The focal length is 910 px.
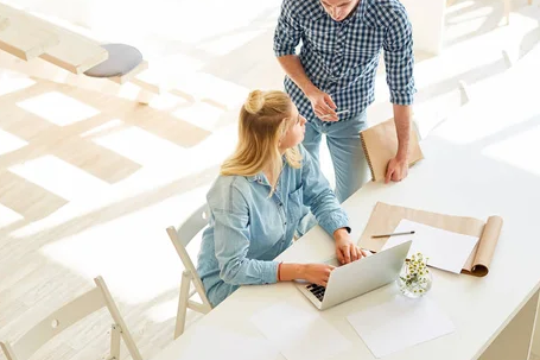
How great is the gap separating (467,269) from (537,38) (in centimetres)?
331

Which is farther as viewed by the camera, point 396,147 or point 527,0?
point 527,0

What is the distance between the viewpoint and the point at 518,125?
3.77 meters

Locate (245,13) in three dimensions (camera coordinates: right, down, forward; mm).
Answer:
(-181, -1204, 6561)

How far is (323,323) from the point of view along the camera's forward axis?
2.85 m

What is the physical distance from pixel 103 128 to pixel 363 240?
2.60m

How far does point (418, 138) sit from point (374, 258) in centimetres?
93

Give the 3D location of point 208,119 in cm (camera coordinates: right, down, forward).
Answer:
(-37, -36, 543)

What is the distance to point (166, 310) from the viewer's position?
415cm

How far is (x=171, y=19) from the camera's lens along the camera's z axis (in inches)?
257

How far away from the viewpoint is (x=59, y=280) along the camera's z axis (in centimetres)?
431

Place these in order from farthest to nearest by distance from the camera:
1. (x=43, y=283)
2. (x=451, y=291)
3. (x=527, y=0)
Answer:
(x=527, y=0)
(x=43, y=283)
(x=451, y=291)

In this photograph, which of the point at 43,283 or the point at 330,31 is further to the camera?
the point at 43,283

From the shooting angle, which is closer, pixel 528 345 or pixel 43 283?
pixel 528 345

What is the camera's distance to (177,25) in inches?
254

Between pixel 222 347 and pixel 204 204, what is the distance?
0.75 meters

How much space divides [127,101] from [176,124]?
0.41 metres

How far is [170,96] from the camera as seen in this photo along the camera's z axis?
219 inches

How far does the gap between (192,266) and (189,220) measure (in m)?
0.18

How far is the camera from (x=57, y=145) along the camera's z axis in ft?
17.1

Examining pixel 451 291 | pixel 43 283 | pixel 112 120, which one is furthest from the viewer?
pixel 112 120

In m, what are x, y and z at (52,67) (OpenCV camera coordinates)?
(-1.21, -0.63, 5.02)

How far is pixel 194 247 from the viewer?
14.8 feet
